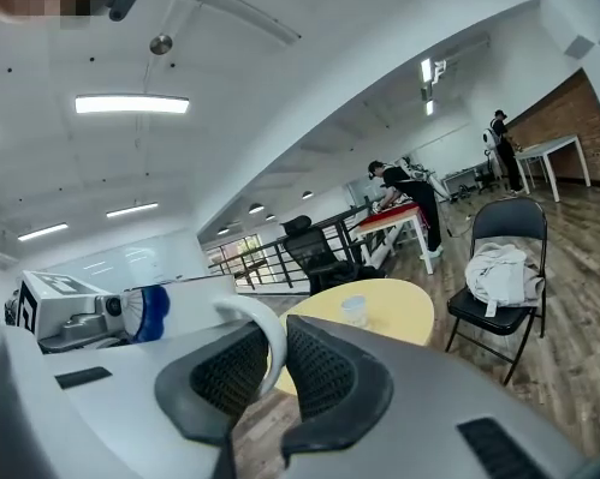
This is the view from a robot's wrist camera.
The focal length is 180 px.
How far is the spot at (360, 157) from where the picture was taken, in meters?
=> 5.05
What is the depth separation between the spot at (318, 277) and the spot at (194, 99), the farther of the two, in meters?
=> 0.78
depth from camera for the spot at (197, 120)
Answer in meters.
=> 2.84
